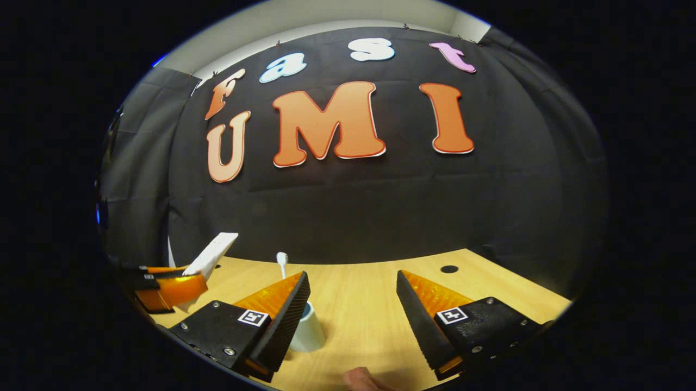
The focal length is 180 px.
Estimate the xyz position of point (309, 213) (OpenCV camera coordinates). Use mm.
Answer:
(-128, 47, 545)

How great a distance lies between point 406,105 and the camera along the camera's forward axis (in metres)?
0.447

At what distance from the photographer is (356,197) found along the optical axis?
1.703 feet

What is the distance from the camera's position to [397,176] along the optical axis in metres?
0.494

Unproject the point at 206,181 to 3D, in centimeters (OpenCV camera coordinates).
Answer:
(-63.6, -9.7, 57.6)

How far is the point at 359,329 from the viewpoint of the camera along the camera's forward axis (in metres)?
0.219

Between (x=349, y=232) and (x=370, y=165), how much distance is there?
0.243 metres

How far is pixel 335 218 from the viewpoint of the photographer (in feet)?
1.765

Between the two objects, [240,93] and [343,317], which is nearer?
[343,317]

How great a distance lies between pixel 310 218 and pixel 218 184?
44.6 centimetres

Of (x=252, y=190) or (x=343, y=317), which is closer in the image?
(x=343, y=317)

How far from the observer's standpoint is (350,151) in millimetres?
492

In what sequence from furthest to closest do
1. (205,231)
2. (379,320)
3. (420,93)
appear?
(205,231)
(420,93)
(379,320)

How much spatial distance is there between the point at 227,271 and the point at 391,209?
2.047 ft

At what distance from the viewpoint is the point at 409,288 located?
107mm

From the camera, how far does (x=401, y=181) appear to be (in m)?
0.495

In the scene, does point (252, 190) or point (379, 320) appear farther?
point (252, 190)

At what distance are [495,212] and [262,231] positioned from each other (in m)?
0.862

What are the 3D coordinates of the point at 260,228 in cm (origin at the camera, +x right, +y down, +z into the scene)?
(-33.3, 12.1, 57.9)

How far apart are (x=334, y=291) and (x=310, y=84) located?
28.80 inches

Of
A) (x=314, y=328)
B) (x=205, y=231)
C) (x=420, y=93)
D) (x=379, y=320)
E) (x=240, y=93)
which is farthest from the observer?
(x=205, y=231)

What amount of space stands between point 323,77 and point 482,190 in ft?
2.309

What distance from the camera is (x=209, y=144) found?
1.814ft
